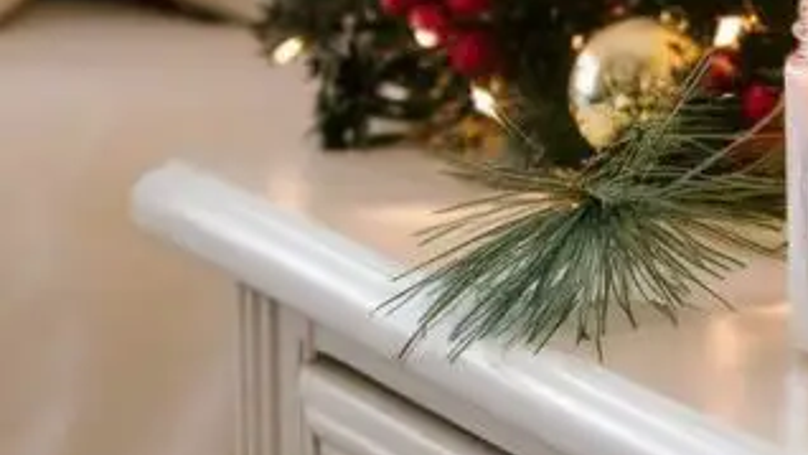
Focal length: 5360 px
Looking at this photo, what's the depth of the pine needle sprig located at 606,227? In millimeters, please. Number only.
1362
